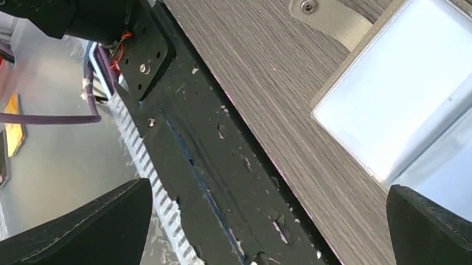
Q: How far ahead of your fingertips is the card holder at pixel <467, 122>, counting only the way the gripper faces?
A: approx. 6.4 cm
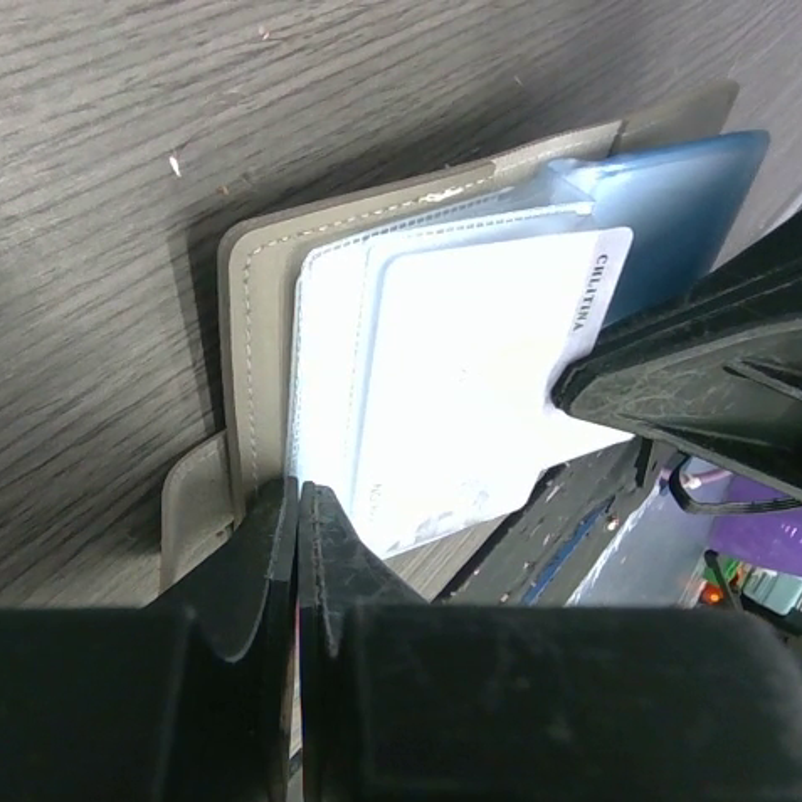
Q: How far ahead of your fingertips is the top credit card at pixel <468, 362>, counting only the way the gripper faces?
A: approx. 2.3 cm
